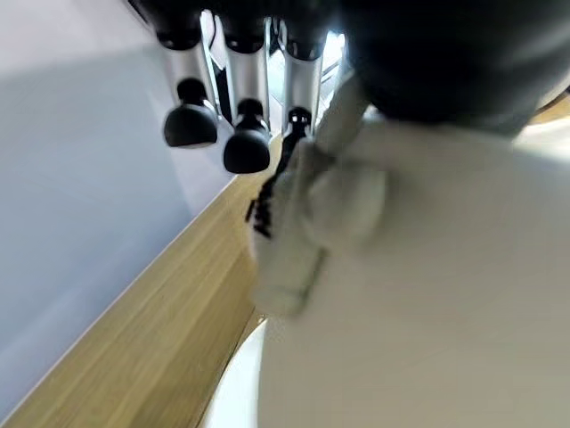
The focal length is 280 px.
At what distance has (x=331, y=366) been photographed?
0.315 ft

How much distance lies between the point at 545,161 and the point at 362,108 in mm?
47

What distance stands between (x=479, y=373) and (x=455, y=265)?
0.04 metres

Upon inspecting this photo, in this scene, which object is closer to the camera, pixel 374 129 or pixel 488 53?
pixel 488 53

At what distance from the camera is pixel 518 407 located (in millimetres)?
76

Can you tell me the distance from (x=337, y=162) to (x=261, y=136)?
43mm

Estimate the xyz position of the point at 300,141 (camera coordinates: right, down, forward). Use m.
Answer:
(0.004, -0.035, 0.109)

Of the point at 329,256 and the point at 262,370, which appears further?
the point at 262,370

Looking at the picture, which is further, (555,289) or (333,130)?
(333,130)

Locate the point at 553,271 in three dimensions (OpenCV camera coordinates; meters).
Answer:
(0.064, 0.010, 0.067)

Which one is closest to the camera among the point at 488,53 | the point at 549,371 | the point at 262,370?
the point at 488,53

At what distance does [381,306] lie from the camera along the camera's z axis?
0.09m

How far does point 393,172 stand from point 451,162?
13 millimetres

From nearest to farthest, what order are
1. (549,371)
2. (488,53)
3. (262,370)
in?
(488,53) → (549,371) → (262,370)

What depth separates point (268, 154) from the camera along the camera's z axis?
0.12 metres

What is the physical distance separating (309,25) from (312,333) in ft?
0.31

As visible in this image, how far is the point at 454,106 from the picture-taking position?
0.06 meters

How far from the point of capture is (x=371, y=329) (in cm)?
9.0

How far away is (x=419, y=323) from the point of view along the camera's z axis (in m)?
0.08

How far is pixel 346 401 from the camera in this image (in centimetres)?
9.3

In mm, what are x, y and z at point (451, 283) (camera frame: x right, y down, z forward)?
(38, 13, 66)

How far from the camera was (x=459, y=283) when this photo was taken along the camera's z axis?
0.07 meters

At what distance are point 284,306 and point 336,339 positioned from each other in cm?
2.2
